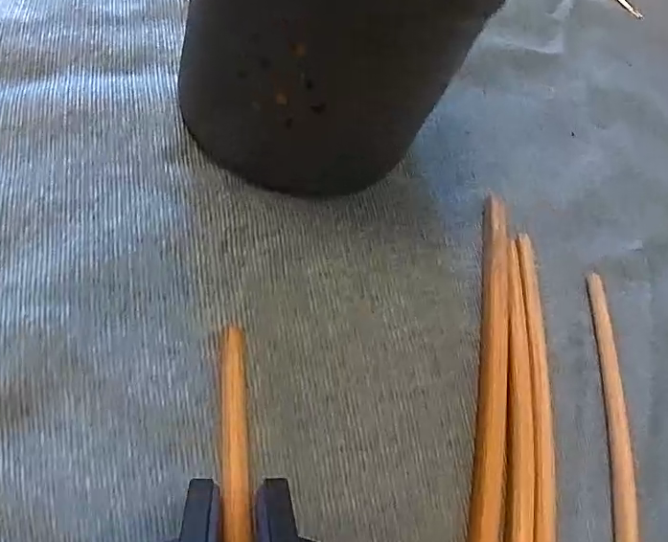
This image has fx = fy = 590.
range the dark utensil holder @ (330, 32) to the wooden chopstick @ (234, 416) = 8.8 cm
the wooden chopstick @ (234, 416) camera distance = 13.0 cm
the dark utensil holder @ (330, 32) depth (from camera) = 11.9 cm
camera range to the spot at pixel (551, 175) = 21.2 cm
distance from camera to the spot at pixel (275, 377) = 14.0 cm
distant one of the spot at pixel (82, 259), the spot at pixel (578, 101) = the spot at pixel (578, 101)
